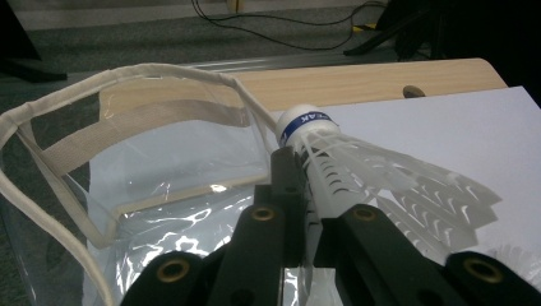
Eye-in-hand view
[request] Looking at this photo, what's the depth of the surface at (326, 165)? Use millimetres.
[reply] Roughly 101 millimetres from the viewpoint.
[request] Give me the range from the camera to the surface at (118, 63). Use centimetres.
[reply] About 121.2 centimetres.
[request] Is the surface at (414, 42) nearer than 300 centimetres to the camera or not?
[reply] Yes.
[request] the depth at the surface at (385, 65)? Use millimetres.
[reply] That's 562 millimetres.
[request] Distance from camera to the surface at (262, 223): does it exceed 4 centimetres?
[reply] Yes.
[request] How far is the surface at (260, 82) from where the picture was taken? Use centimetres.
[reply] The camera is 48.2 centimetres from the surface at (260, 82).
